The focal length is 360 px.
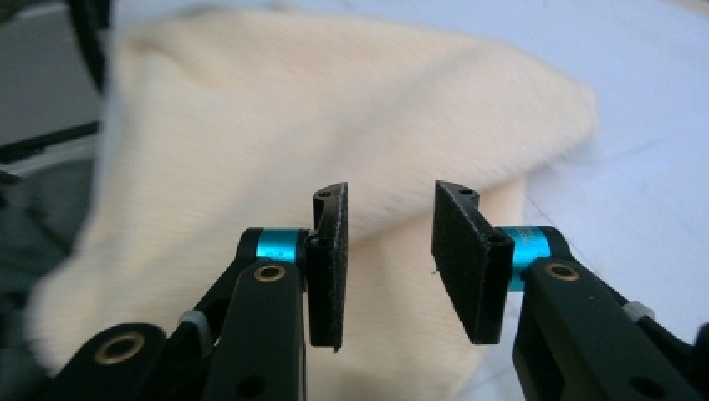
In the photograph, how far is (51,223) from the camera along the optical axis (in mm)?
302

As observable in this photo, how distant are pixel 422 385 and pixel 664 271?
0.127 metres

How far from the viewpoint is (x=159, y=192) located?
217 millimetres

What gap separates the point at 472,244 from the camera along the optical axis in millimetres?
77

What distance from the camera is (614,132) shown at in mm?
229

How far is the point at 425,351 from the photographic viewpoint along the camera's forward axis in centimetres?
15.6

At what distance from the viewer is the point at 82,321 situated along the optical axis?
0.176m

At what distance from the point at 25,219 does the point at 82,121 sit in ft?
4.108

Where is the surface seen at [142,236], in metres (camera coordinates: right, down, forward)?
(-0.117, 0.020, 0.201)

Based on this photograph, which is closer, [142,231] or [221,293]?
[221,293]

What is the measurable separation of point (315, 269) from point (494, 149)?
0.405 feet

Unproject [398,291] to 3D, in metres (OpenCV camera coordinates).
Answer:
(0.021, 0.044, 0.174)

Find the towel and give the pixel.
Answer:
(293, 107)

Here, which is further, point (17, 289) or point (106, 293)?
point (17, 289)

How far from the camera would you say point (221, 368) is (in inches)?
1.89

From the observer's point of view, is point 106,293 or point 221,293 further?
point 106,293

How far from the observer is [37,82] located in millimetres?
1481

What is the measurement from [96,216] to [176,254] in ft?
0.233
